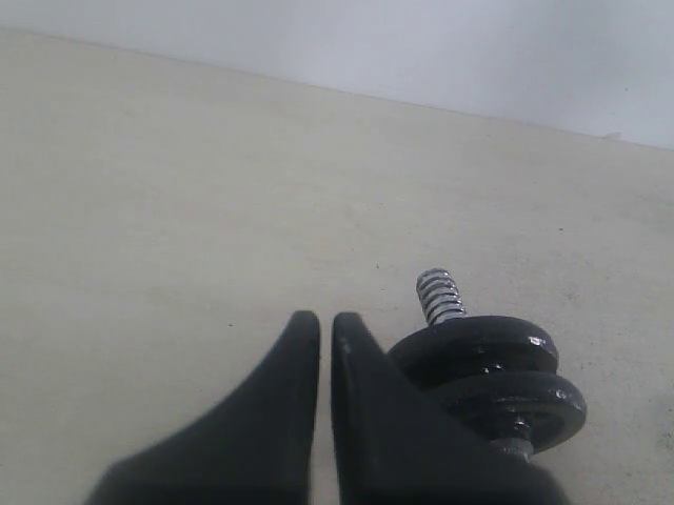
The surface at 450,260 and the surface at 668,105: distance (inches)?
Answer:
15.8 in
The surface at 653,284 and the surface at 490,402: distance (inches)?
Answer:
11.2 in
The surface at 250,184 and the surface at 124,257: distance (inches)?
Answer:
5.2 in
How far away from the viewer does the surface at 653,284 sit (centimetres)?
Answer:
43.5 cm
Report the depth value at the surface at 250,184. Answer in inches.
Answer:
17.8 in
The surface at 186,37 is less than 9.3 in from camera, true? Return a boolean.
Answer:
false
